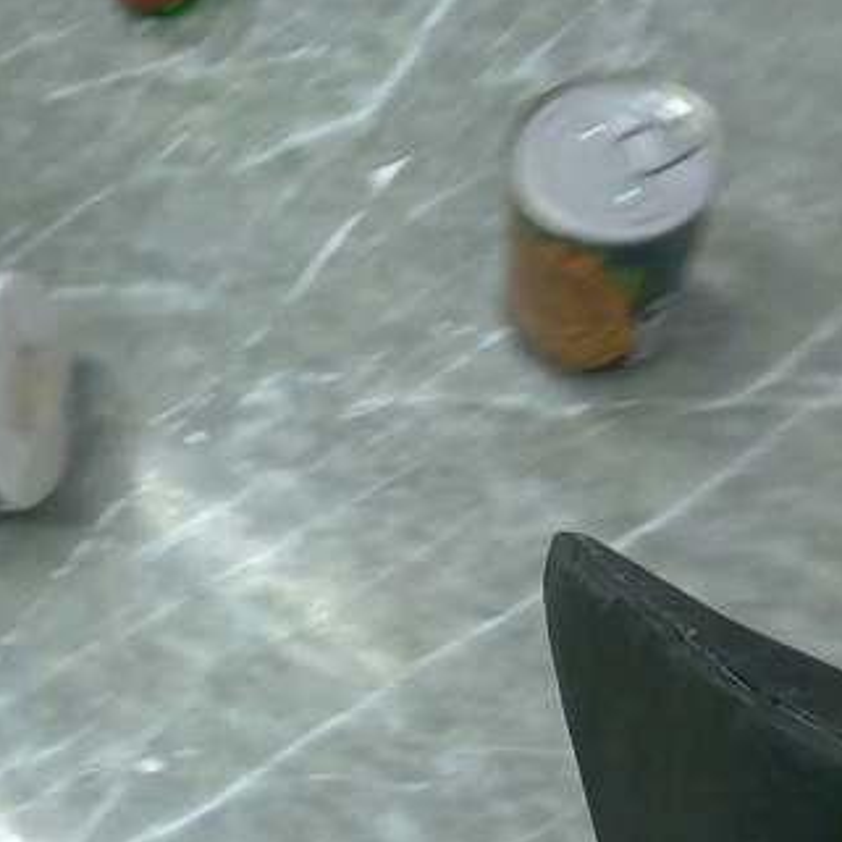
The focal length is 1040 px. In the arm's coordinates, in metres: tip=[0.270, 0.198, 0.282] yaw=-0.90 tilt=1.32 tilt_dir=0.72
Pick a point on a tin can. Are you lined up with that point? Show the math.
Tin can: pixel (615, 166)
Where the gripper would land if it went straight down: (418, 780)
Offset right in the picture ≈ 0.088 m
Offset up in the picture ≈ 0.193 m
Picture right, in the arm's axes = (cos(yaw), sin(yaw)) = (cos(-0.90), sin(-0.90)) = (0.622, -0.783)
Picture up, in the arm's axes = (-sin(yaw), cos(yaw)) = (0.783, 0.622)
Move = offset right × picture right + offset up × picture up = 0.088 × (0.622, -0.783) + 0.193 × (0.783, 0.622) = (0.206, 0.051) m
New position = tip + move = (0.270, 0.198) + (0.206, 0.051) = (0.476, 0.249) m
Distance to move = √(0.206² + 0.051²) = 0.212 m
Lined up (within 0.02 m)? 0.212 ≥ 0.02, so no
